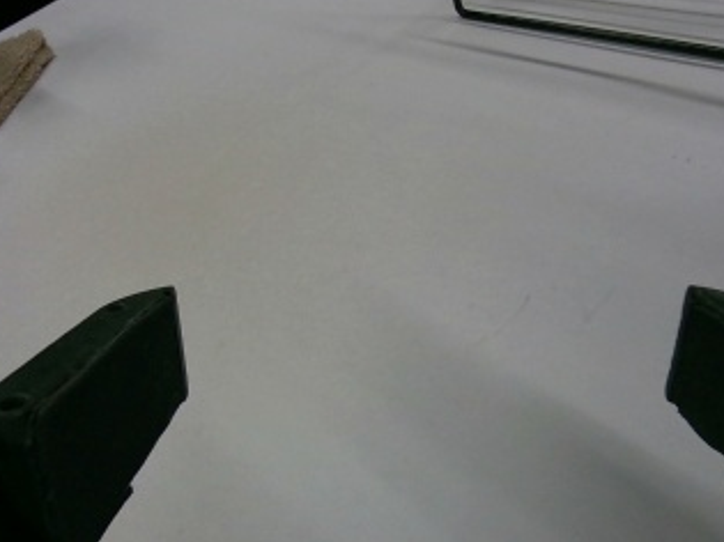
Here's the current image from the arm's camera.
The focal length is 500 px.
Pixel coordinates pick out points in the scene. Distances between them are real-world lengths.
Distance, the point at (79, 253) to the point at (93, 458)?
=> The straight-line distance between the point at (79, 253) and the point at (93, 458) is 20.5cm.
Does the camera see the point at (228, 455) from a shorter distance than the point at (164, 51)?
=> Yes.
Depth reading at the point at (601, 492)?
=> The point at (601, 492) is at a depth of 11.9cm.
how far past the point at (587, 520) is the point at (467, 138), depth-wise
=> From the camera, the point at (467, 138) is more distant than the point at (587, 520) by 9.6cm.
